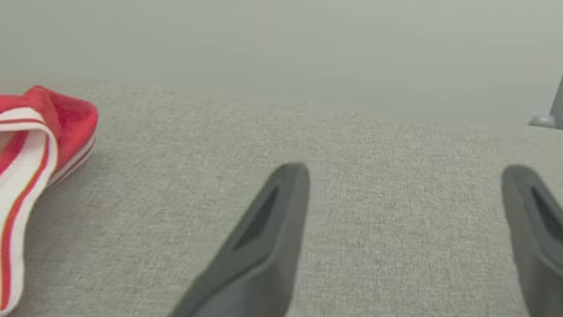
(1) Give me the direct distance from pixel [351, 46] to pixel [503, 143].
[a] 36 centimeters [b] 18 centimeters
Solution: [a]
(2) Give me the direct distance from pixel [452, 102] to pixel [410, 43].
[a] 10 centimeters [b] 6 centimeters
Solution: [a]
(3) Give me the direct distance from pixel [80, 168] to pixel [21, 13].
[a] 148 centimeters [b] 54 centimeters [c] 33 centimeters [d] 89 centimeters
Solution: [b]
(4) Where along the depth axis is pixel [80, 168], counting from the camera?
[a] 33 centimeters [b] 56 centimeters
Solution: [a]
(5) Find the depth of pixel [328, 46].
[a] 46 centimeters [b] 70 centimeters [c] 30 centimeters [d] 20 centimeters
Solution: [b]
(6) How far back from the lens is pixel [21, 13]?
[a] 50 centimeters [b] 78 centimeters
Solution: [b]
